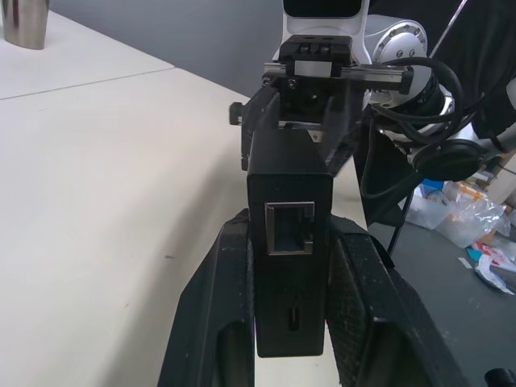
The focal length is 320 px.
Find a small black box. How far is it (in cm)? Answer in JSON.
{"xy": [290, 241], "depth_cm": 7.8}
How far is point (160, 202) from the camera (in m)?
0.251
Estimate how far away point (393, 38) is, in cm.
27.9
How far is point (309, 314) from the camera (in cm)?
8.2
